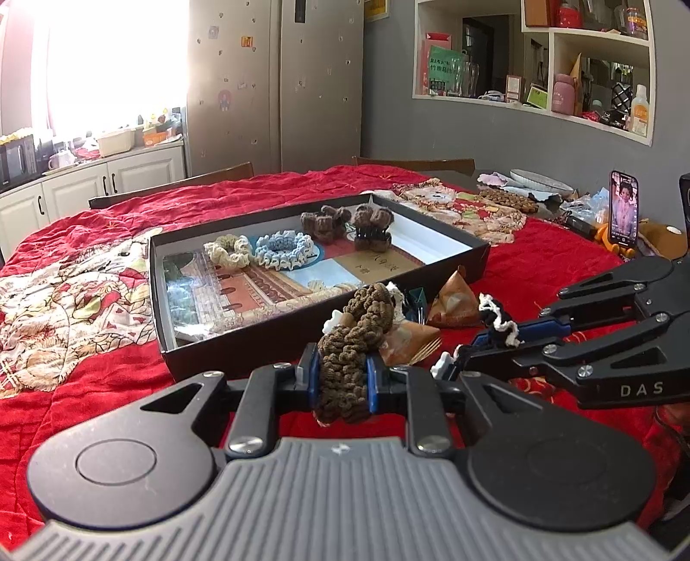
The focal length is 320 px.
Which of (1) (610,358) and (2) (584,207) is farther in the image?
(2) (584,207)

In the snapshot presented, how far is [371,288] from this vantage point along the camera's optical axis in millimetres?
172

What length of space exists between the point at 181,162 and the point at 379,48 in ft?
4.084

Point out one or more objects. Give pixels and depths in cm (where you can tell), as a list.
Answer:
- brown crocheted scrunchie (354,345): 14.5 cm
- black box (302,341)
- stand (628,252)
- blue scrunchie (283,248)
- cream scrunchie (226,257): 30.8 cm

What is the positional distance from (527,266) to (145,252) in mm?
501

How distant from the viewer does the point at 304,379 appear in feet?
0.363

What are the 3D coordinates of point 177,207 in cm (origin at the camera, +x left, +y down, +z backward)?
(29.0, -11.9, -50.6)

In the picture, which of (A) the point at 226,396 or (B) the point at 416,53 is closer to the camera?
(A) the point at 226,396

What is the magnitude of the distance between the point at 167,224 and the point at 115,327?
0.281 metres

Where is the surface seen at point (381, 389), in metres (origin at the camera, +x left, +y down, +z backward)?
(-0.013, 0.038, -0.101)

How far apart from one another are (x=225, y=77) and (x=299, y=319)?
1.415 meters

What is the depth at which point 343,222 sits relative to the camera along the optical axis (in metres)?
0.394

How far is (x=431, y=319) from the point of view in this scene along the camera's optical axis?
26.1 centimetres

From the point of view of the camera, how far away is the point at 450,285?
0.252m

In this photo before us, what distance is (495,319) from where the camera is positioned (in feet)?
0.497

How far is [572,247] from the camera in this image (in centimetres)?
41.5

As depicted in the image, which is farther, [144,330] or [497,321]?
[144,330]

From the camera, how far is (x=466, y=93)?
1.180m
